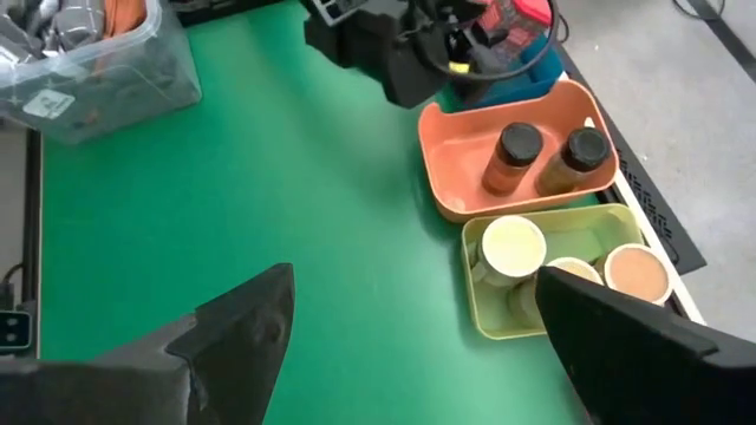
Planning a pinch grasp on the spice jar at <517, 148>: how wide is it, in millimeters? roughly 41 mm
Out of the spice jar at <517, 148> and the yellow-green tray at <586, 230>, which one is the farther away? The yellow-green tray, by depth.
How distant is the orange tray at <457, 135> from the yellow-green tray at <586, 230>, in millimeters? 198 mm
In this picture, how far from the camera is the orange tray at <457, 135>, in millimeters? Approximately 509 mm.
